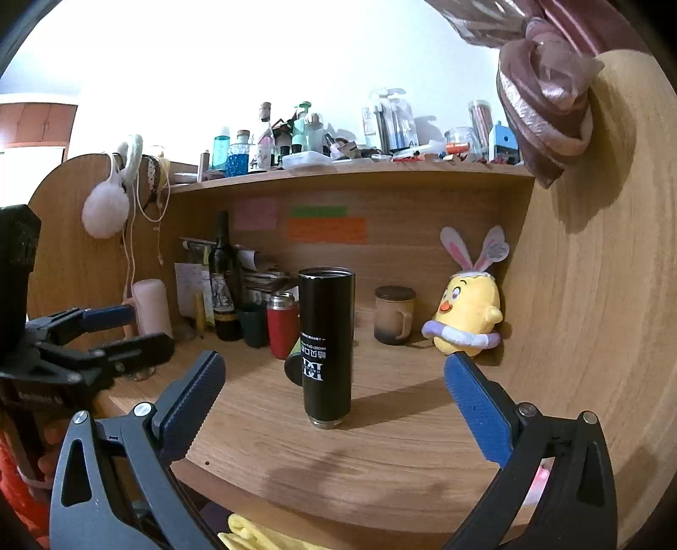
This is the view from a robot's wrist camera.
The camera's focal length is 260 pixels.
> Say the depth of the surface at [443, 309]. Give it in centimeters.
The estimated depth of the surface at [443, 309] from the camera is 48.9 centimeters.
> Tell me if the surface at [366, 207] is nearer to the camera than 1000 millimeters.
Yes
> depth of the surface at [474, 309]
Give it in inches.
The surface at [474, 309] is at a depth of 17.0 inches.
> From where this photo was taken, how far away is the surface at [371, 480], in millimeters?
Looking through the camera, the surface at [371, 480] is about 226 millimeters away.
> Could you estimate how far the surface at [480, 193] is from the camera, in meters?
The camera is separated from the surface at [480, 193] by 0.511 meters.
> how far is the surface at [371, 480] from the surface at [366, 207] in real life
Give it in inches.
Measured in 3D, the distance from the surface at [366, 207] to the surface at [371, 480] is 21.8 inches.
